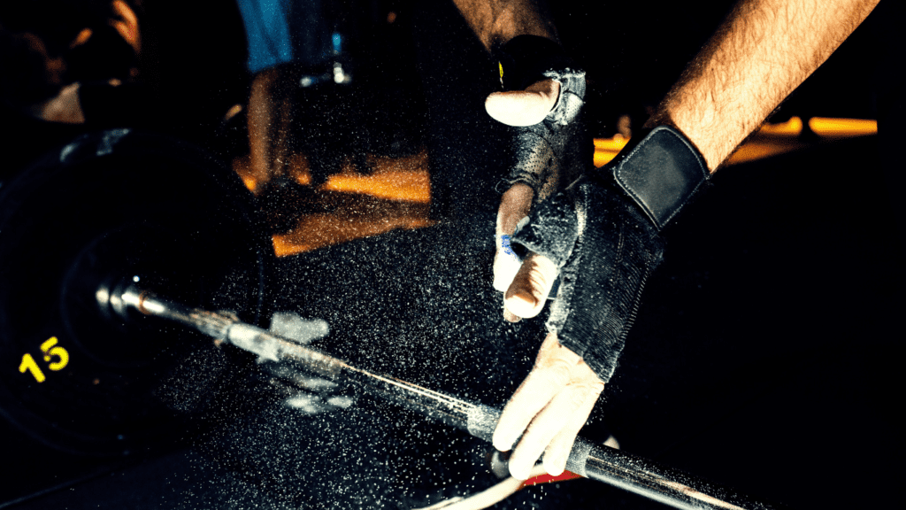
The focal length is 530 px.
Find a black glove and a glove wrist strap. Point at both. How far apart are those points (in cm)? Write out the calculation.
Black glove: at (610, 241), depth ≈ 36.4 cm
Glove wrist strap: at (661, 173), depth ≈ 38.4 cm
Offset across the image ≈ 6.5 cm
Depth offset = 38.4 − 36.4 = 2.0 cm
Distance = √(offset across the image² + depth offset²) = √(6.5² + 2.0²) = 6.8 cm
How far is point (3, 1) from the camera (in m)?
0.35
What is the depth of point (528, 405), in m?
0.36
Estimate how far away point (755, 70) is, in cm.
41.7
